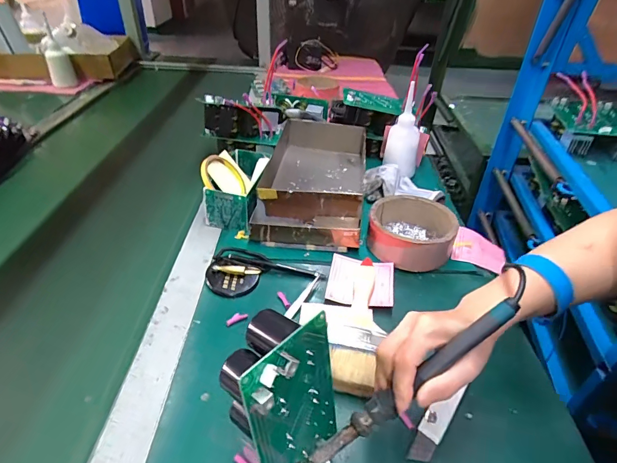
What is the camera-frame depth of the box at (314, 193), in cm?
66.5
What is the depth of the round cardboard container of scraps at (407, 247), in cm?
56.0
